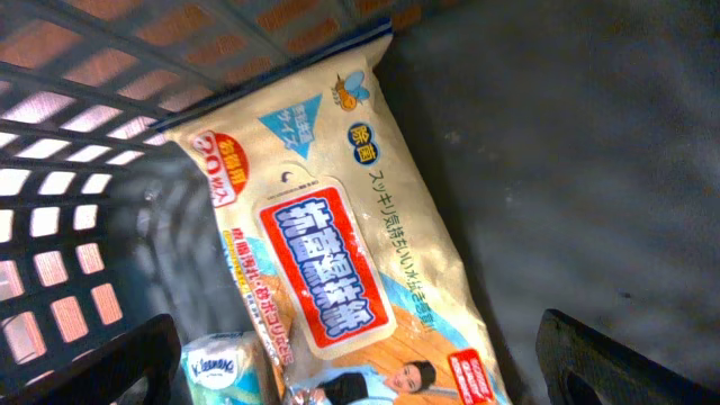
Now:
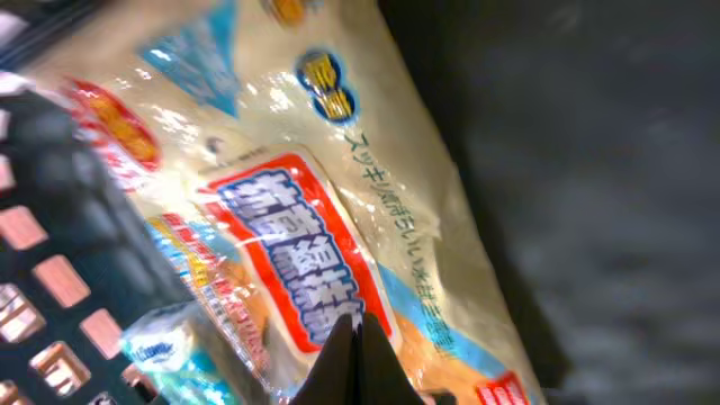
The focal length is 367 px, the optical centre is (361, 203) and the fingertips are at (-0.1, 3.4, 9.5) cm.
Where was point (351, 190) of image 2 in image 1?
[366, 213]
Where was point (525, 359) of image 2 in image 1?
[485, 337]
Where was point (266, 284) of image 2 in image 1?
[295, 290]
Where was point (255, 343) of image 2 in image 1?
[282, 341]
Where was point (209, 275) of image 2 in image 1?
[252, 284]
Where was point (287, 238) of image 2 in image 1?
[315, 255]
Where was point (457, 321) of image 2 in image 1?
[436, 306]
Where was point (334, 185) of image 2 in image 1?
[355, 211]
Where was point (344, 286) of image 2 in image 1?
[354, 289]
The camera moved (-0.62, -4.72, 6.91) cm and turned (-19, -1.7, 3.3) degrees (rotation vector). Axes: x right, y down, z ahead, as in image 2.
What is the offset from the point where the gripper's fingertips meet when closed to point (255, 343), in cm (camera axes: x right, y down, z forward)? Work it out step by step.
Match in image 1: (282, 341)
Lens distortion: small
With the camera's turn undone = (282, 341) rotated by (19, 1.7, -3.3) degrees = (302, 217)
Shift in y = 217 − 343 = -126 px
Pixels from centre = 217 − 203 = 14 px
Depth = (focal length × move down − pixels from centre × move ahead) / shift = (367 × (-4.72) − 14 × 6.91) / (-126) = (-1732.24 − 96.74) / (-126) = -1828.98 / (-126) = 14.5 cm
Right of the camera = (x − centre x) × depth / focal length = (255 − 361) × 14.5 / 367 = -4.2 cm
Down from the camera = (y − centre y) × depth / focal length = (343 − 203) × 14.5 / 367 = 5.5 cm
Offset = (right, down, depth) − fingertips = (-4.2, 5.5, 14.5) − (-0.1, 3.4, 9.5) = (-4.1, 2.1, 5.0) cm
Would closing now pinch that exact spot? no
